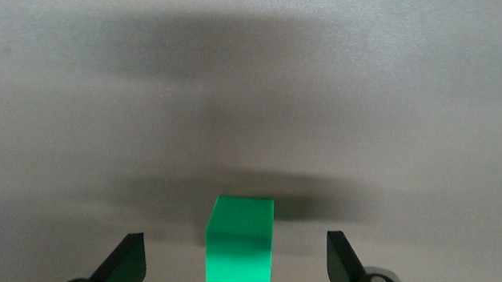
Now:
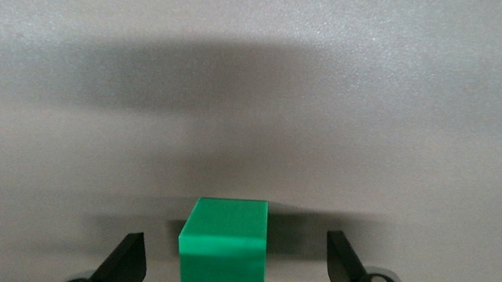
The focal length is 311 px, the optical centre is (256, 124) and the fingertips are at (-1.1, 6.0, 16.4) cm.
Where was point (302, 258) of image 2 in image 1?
[303, 221]
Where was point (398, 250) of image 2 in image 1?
[394, 218]
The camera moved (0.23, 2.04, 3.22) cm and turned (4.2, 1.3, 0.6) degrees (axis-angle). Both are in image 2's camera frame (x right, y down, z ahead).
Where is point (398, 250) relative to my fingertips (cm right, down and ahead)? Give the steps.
In image 1: (394, 218)
Lens distortion: small
With the camera's turn undone = (394, 218) rotated by (-4.2, -1.3, -0.6) degrees = (390, 241)
Parallax in y = 241 - 250 = -9 px, too small to triangulate
Depth by eye ≈ 15.0 cm
Right of the camera = (x - centre x) × depth / focal length = (398 - 256) × 15.0 / 311 = 6.8 cm
Down from the camera = (y - centre y) × depth / focal length = (250 - 124) × 15.0 / 311 = 6.1 cm
Offset = (right, down, depth) - fingertips = (6.8, 6.1, 15.0) - (-1.1, 6.0, 16.4) = (7.9, 0.1, -1.4) cm
Would the fingertips close on that exact spot? no
